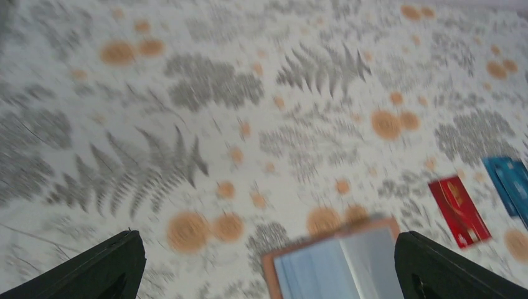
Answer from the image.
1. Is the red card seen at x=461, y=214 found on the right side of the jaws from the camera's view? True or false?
True
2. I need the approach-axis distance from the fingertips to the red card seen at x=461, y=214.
Approximately 20.2 centimetres.
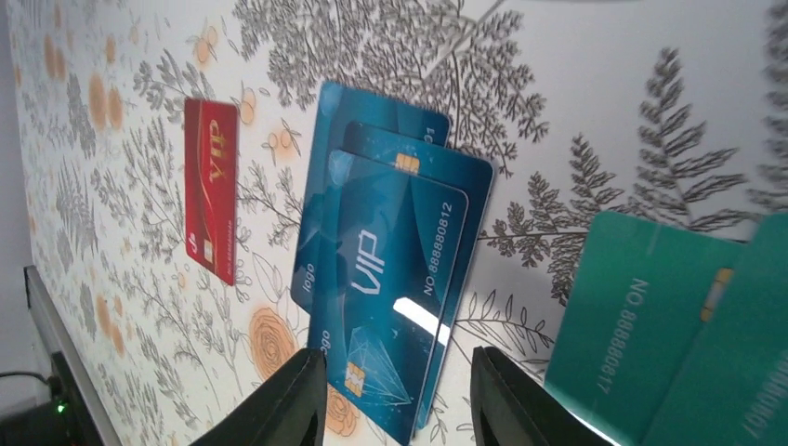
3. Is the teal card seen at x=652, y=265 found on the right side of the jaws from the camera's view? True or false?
True
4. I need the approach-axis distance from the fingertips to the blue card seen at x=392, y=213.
Approximately 3.8 centimetres.
